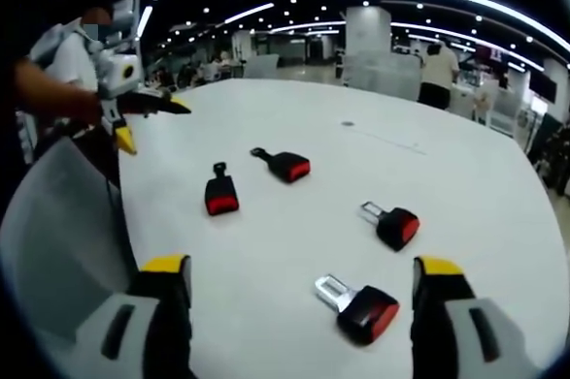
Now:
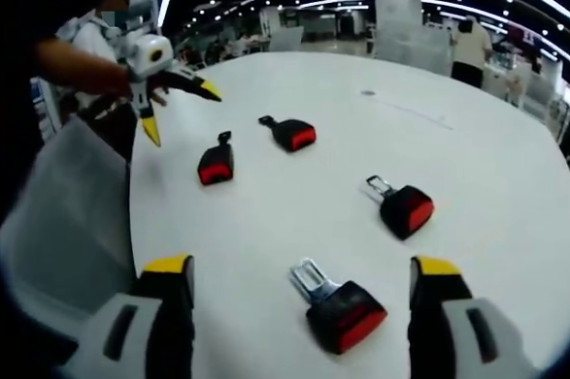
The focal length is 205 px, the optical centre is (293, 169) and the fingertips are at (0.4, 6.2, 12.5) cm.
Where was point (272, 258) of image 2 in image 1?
[291, 276]
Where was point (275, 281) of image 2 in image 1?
[298, 297]
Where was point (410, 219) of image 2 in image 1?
[402, 234]
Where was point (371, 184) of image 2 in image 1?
[366, 209]
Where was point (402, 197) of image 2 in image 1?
[393, 217]
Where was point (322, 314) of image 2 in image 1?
[349, 315]
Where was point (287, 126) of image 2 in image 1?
[283, 159]
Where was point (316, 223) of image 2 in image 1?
[325, 244]
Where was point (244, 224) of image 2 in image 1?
[260, 250]
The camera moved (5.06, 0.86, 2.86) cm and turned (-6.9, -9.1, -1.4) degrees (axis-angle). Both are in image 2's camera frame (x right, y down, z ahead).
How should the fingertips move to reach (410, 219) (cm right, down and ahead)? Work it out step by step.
Same point in image 1: (402, 234)
Lens distortion: too large to triangulate
Estimated depth ~ 16.6 cm
Right of the camera ~ 10.9 cm
Down from the camera ~ 4.7 cm
Offset = (right, down, depth) - fingertips = (10.9, 4.7, 16.6) - (0.4, 6.2, 12.5) = (10.5, -1.5, 4.1) cm
Would the fingertips close on that exact spot? no
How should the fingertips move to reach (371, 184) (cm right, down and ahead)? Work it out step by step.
Same point in image 1: (366, 209)
Lens distortion: small
Corrected for the turn = (366, 209) rotated by (6.9, 9.1, 1.4) degrees = (403, 188)
Parallax in x = 403 - 371 = 32 px
Pixels from centre = 403 - 293 = 110 px
Depth = (focal length * move right - pixels from centre * move ahead) / parallax = (205 * 5.06 - 110 * 2.86) / 32 = (1037.3 - 314.6) / 32 = 722.7 / 32 = 22.6 cm
Right of the camera ~ 9.1 cm
Down from the camera ~ 1.8 cm
Offset = (right, down, depth) - fingertips = (9.1, 1.8, 22.6) - (0.4, 6.2, 12.5) = (8.7, -4.4, 10.1) cm
Would the fingertips close on that exact spot? no
